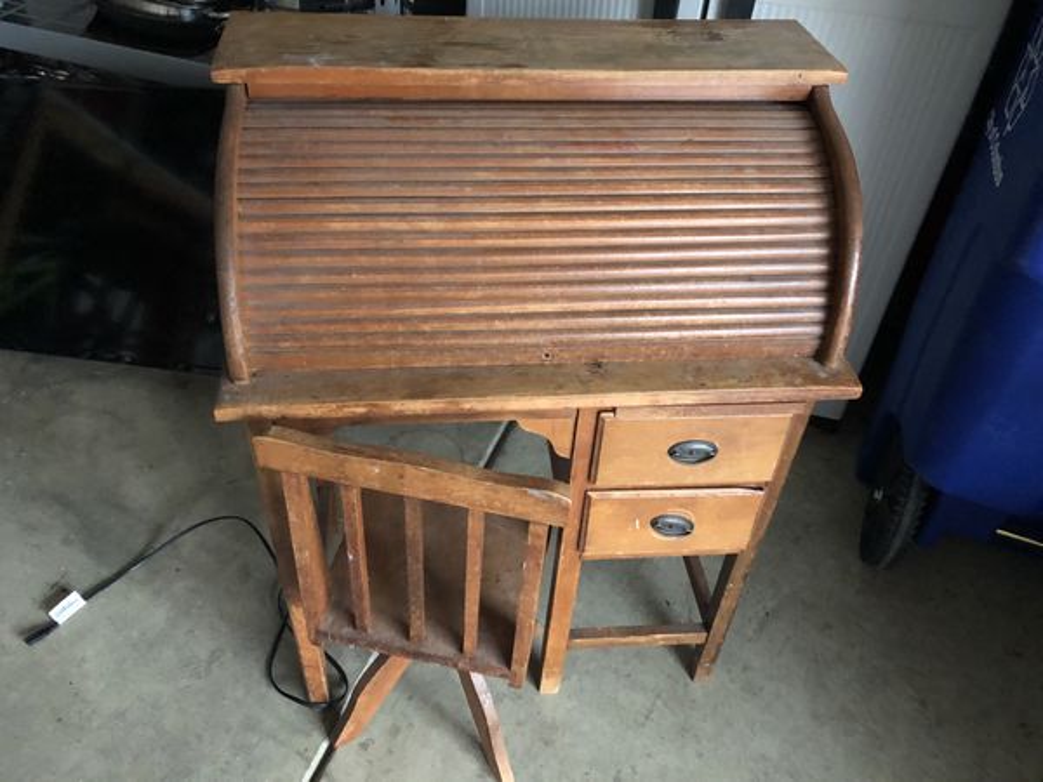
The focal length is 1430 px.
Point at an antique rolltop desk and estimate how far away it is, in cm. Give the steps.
Position in the image: (548, 265)
Opposite edges: (225, 119), (856, 395)
Apparent size = sqrt((856 - 225)^2 + (395 - 119)^2) = 689 px
Real size: about 77.1 cm
Distance = focal length * real size / apparent size = 1430 * 77.1 / 689 = 160.0 cm
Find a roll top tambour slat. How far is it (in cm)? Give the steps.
Position in the image: (527, 231)
Opposite edges: (240, 237), (830, 231)
Apparent size = sqrt((830 - 240)^2 + (237 - 231)^2) = 590 px
Real size: about 65.5 cm
Distance = focal length * real size / apparent size = 1430 * 65.5 / 590 = 158.8 cm
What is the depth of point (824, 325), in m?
1.623
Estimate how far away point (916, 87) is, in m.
2.020
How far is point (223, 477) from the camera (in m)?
2.343
